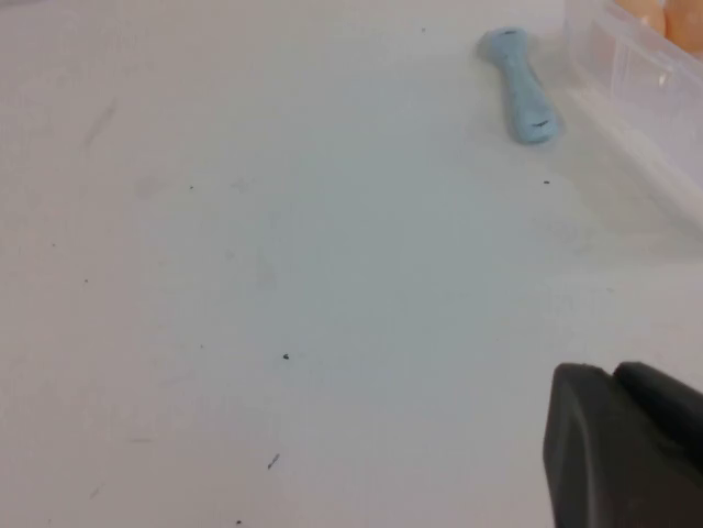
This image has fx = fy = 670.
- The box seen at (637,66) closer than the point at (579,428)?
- nope
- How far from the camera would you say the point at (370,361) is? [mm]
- 288 mm
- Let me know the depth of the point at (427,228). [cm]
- 35.1 cm
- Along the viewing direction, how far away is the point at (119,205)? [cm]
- 41.6 cm
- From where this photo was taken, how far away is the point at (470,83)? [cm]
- 46.5 cm
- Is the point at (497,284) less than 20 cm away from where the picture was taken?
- nope
